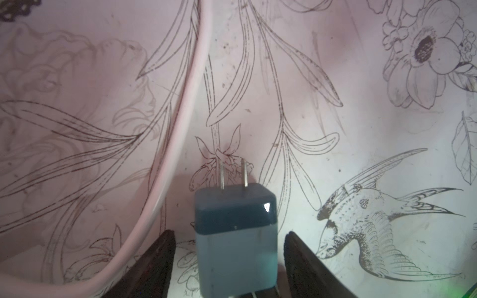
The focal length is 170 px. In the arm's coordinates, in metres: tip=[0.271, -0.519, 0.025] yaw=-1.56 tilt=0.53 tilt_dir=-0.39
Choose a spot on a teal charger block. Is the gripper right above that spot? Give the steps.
Teal charger block: at (236, 211)
Going straight down, the gripper lands at: (230, 240)
Gap right in the picture ≈ -0.002 m
Gap up in the picture ≈ 0.021 m
Picture right, in the arm's axes = (cos(yaw), sin(yaw)) = (cos(-1.56), sin(-1.56)) = (0.011, -1.000)
Picture up, in the arm's axes = (-sin(yaw), cos(yaw)) = (1.000, 0.011)
Move = gap right × picture right + gap up × picture up = -0.002 × (0.011, -1.000) + 0.021 × (1.000, 0.011) = (0.021, 0.002) m
Goal = tip + move = (0.271, -0.519) + (0.021, 0.002) = (0.292, -0.517) m
Distance to move = √(0.021² + 0.002²) = 0.021 m
Lined up (within 0.02 m)? 0.021 ≥ 0.02, so no
